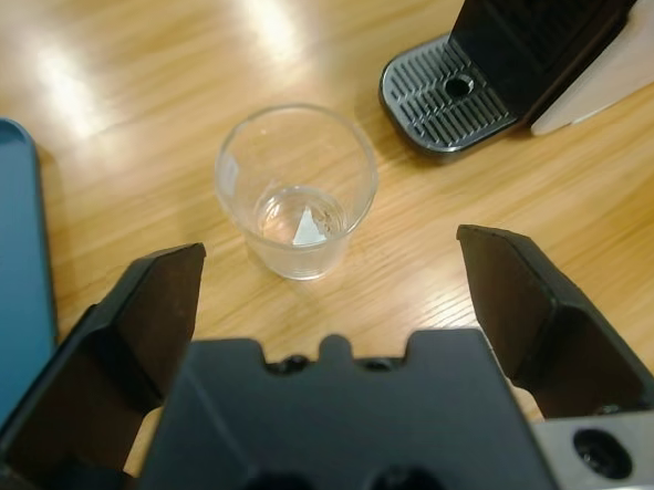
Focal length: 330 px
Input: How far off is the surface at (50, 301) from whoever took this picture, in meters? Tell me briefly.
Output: The distance between the lens and the surface at (50, 301) is 0.200m.
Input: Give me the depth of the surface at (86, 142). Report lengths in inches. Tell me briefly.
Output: The distance between the lens and the surface at (86, 142) is 9.4in.
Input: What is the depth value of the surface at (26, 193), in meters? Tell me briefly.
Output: From the lens, the surface at (26, 193) is about 0.224m away.
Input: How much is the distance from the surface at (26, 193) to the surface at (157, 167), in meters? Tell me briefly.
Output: Going straight from the surface at (26, 193) to the surface at (157, 167) covers 0.089m.
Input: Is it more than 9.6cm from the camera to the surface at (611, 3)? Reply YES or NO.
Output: YES
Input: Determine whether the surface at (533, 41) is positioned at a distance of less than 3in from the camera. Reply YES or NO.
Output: NO
